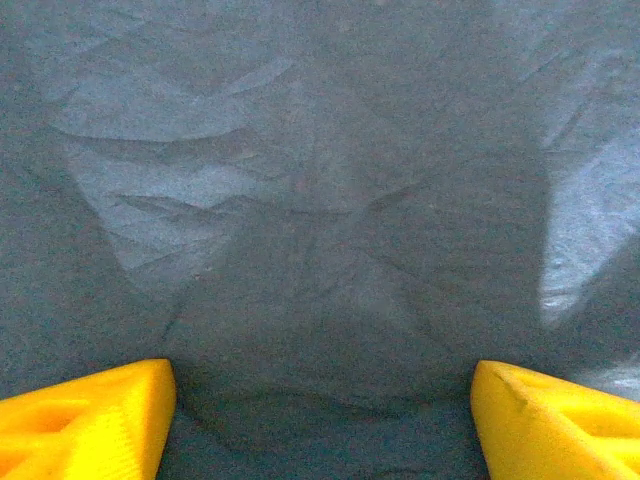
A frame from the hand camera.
measured depth of the spot at pixel (80, 46): 8.0 cm.
true distance the spot at pixel (150, 36) to the spot at pixel (23, 364): 7.2 cm.
viewer distance to the spot at pixel (332, 411): 8.8 cm.
spatial distance the spot at pixel (545, 352) to the spot at pixel (332, 411): 4.9 cm.
the spot at pixel (581, 345) distance from lens: 8.7 cm.
the spot at pixel (150, 36) depth (from camera): 8.1 cm.
distance camera to the spot at pixel (545, 352): 8.7 cm.
